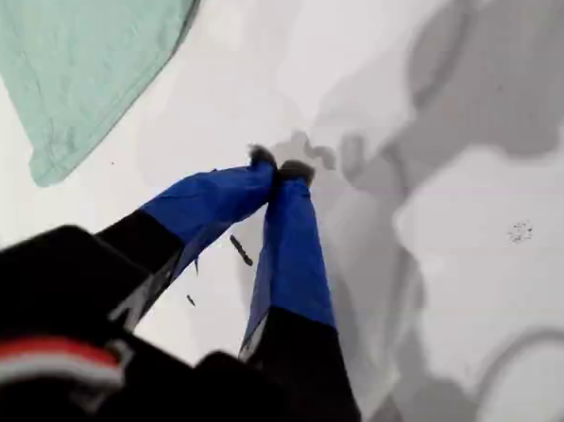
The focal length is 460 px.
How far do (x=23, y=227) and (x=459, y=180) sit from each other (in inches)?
11.18

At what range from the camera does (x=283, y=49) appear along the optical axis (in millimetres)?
208

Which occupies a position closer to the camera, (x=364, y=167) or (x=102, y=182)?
(x=364, y=167)

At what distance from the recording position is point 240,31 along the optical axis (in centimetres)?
21.8

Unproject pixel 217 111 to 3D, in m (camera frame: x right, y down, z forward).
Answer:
(-0.032, -0.049, 0.229)

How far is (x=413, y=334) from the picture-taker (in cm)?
19.2

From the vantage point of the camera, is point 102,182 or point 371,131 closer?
point 371,131

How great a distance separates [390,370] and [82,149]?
0.701 feet

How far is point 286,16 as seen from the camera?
0.675ft

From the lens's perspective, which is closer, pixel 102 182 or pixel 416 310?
pixel 416 310

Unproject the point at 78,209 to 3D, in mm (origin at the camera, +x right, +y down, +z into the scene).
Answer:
(-127, -1, 288)

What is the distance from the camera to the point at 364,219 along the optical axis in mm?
198

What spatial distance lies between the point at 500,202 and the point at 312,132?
0.08 meters

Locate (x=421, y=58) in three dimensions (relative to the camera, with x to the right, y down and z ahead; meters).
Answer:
(0.053, -0.059, 0.181)

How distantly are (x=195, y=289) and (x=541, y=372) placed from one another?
16.1cm

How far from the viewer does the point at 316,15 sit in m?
0.20

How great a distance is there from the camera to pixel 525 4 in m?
0.16

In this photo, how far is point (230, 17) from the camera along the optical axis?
22.0 centimetres

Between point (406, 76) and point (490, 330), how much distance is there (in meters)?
0.10

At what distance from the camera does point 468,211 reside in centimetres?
17.8
